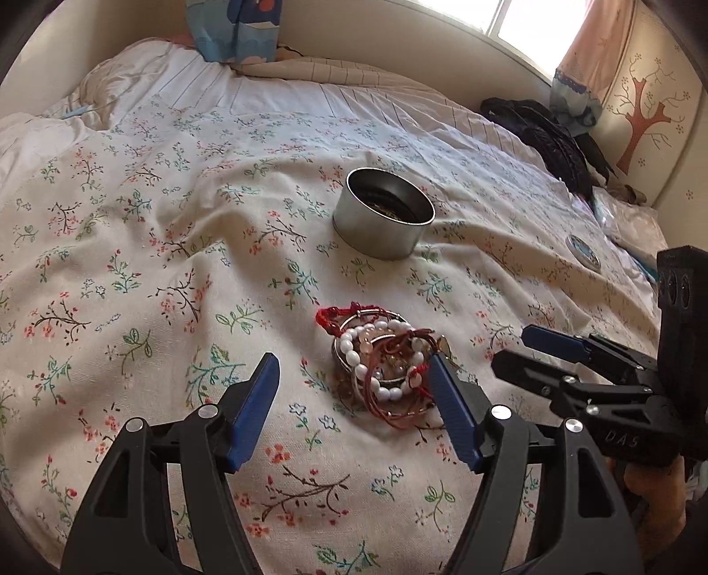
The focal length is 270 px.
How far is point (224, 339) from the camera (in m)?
0.14
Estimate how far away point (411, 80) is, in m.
0.76
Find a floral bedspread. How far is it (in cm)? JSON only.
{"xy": [171, 244], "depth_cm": 22.4}
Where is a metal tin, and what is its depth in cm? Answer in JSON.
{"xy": [382, 216], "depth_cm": 23.6}
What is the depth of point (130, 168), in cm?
26.1
